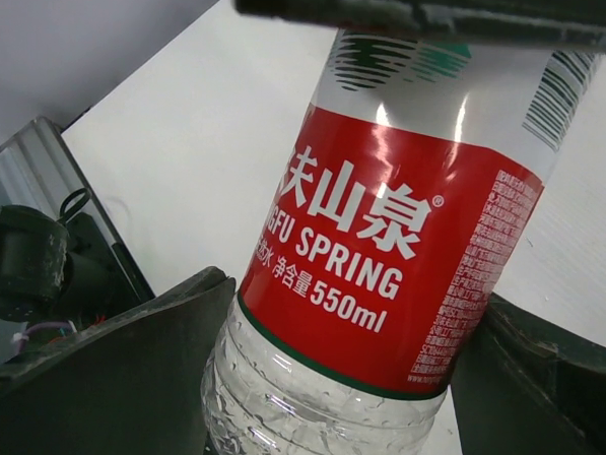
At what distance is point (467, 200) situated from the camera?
0.082m

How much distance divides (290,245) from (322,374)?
27 mm

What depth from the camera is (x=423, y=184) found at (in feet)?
0.266

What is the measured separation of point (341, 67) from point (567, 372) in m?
0.070

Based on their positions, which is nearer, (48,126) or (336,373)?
(336,373)

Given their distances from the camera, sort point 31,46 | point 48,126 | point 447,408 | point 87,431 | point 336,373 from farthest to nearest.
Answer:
point 48,126 → point 31,46 → point 447,408 → point 336,373 → point 87,431

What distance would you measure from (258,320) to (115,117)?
1.863 feet

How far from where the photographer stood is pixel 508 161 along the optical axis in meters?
0.081

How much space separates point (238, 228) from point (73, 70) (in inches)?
14.07

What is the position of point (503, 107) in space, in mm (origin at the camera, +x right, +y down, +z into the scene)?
(38, -22, 78)

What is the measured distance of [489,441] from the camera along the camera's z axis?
0.321 ft

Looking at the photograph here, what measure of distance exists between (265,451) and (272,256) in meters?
0.042

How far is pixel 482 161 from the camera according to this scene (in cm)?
8.0

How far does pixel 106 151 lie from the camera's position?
571 millimetres

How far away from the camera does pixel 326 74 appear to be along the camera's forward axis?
95mm

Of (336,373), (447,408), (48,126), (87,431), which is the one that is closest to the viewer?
(87,431)

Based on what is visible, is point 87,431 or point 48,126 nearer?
point 87,431

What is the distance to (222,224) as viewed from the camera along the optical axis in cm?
47.5

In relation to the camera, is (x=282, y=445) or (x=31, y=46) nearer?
(x=282, y=445)

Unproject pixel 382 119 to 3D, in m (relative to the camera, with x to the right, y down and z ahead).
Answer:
(0.015, -0.021, 0.082)

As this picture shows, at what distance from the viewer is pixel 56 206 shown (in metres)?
0.561

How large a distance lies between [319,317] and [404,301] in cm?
1.7

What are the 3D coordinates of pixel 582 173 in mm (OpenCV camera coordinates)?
(249, -49, 368)
